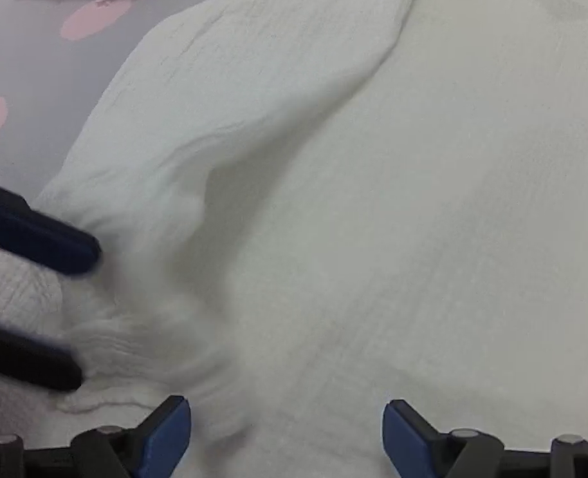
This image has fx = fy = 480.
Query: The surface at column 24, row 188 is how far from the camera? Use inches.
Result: 11.3 in.
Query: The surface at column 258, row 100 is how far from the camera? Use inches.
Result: 11.1 in.
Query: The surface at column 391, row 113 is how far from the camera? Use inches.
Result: 10.2 in.
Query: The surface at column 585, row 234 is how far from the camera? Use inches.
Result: 8.0 in.
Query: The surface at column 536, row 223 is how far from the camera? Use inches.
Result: 8.3 in.
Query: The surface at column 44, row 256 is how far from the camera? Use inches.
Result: 5.9 in.
